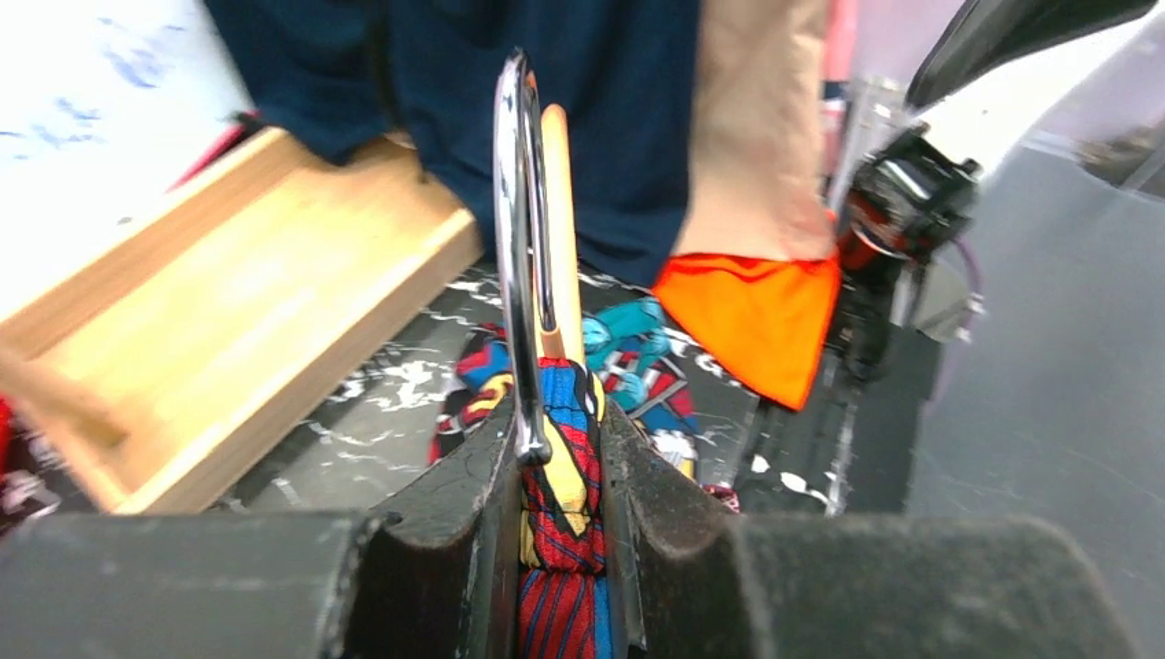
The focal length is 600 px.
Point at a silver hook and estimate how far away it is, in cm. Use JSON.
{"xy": [519, 168], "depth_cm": 11.1}
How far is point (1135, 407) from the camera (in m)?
0.503
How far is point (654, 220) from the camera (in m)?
0.533
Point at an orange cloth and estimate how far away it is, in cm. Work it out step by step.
Location: (750, 305)
Opposite edges: (655, 288), (824, 335)
Size in pixels = √((824 − 655)² + (335 − 288)²) = 175 px
Real size ≈ 15.3 cm
Depth = focal length × real size ÷ size in pixels = 600 × 15.3 ÷ 175 = 52.5 cm
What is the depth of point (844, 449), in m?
0.478
